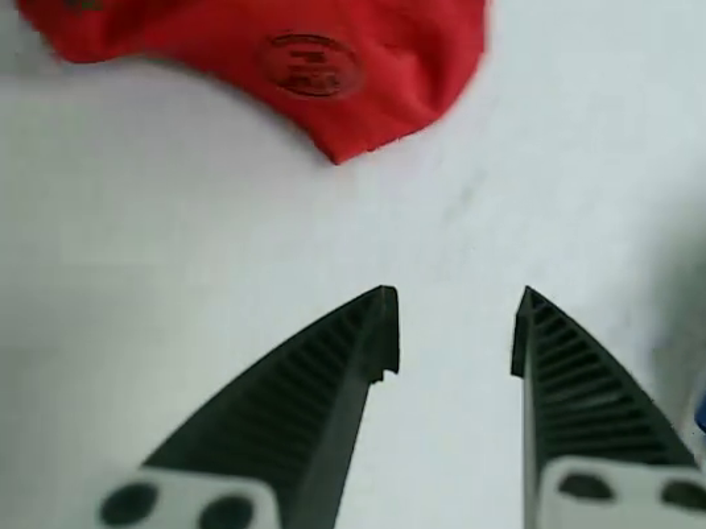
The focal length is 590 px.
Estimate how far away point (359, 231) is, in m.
0.22
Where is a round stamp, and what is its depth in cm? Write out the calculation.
Position in the image: (304, 61)
Opposite edges: (260, 66), (362, 66)
Size in the image = 362 − 260 = 102 px
True size ≈ 3.5 cm
Distance from the camera = focal length × true size ÷ size in the image = 590 × 3.5 ÷ 102 = 20.2 cm
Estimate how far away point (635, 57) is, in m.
0.26
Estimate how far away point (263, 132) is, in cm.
21.2
